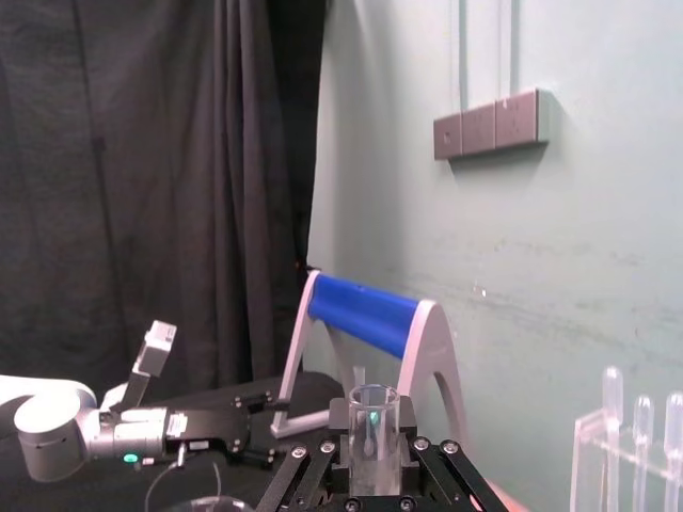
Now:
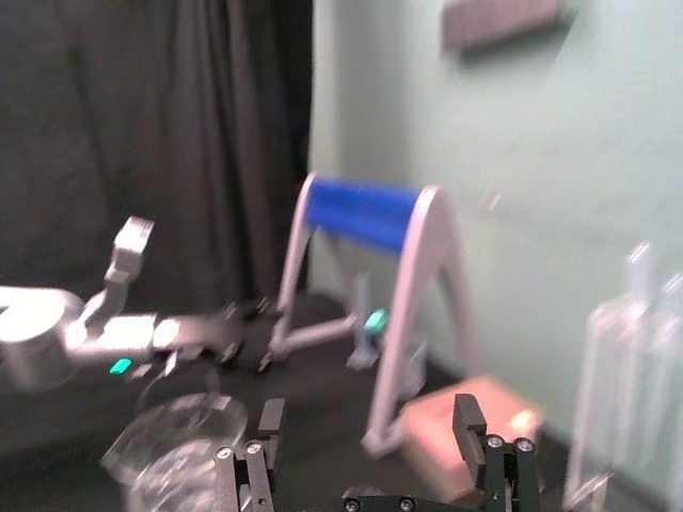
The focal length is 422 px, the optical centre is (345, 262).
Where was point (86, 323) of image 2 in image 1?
[102, 415]
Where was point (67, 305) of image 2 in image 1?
[84, 396]
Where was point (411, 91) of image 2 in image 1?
[406, 186]
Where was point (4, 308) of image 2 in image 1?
[26, 399]
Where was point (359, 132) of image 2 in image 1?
[356, 218]
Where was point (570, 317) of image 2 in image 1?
[557, 408]
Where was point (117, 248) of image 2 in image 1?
[147, 346]
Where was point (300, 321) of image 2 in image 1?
[298, 407]
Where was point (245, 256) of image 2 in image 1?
[243, 333]
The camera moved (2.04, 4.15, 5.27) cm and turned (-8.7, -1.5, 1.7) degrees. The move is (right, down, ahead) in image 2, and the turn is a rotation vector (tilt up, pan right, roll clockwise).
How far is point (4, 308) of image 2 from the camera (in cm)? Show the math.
In image 1: (26, 399)
Lens distortion: small
Corrected for the turn = (26, 399) rotated by (8.7, 1.5, -1.7) degrees = (57, 338)
Shift in x = 57 - 4 = 53 px
Pixels from centre = 57 - 345 = -288 px
Depth = (focal length * move right - pixels from centre * move ahead) / shift = (422 * 2.04 - (-288) * 5.27) / 53 = (860.88 - (-1517.76)) / 53 = 2378.64 / 53 = 44.9 cm
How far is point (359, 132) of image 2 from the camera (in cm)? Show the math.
In image 1: (356, 218)
Lens distortion: small
Corrected for the turn = (356, 218) rotated by (8.7, 1.5, -1.7) degrees = (365, 151)
Shift in y = 151 - 132 = 19 px
Pixels from centre = 151 - 262 = -111 px
Depth = (focal length * move down - pixels from centre * move ahead) / shift = (422 * 4.15 - (-111) * 5.27) / 19 = (1751.3 - (-584.97)) / 19 = 2336.27 / 19 = 123.0 cm
